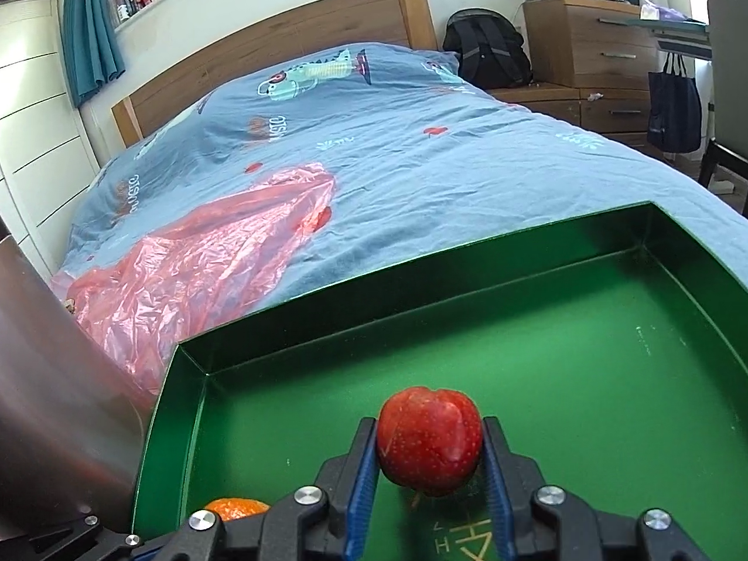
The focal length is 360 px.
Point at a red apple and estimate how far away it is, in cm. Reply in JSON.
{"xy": [427, 431], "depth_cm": 10.0}
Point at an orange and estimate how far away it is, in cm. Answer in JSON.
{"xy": [228, 510], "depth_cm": 9.6}
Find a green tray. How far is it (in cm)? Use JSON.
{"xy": [622, 359], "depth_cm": 14.8}
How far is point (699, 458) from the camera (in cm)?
10.6
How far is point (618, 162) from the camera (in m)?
0.311
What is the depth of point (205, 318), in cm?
21.0
